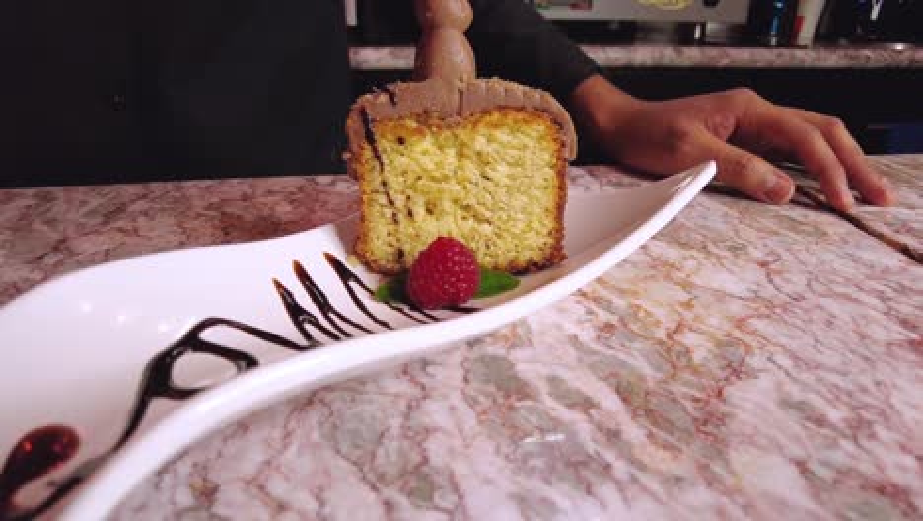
In the comparison between pixel (217, 308) and pixel (369, 168), the closer to the camera is pixel (217, 308).
The z-distance from the camera to the red raspberry at pixel (442, 275) is twenty-three centimetres.
Pixel (261, 318) is at a depth of twenty-one centimetres.
The distance between the lens and pixel (533, 113) is twenty-five centimetres.
Measured point to point, pixel (533, 113) and the red raspberry at pixel (442, 275) are six centimetres apart.
The direct distance between pixel (369, 168) and pixel (217, 308) works out to seven centimetres.
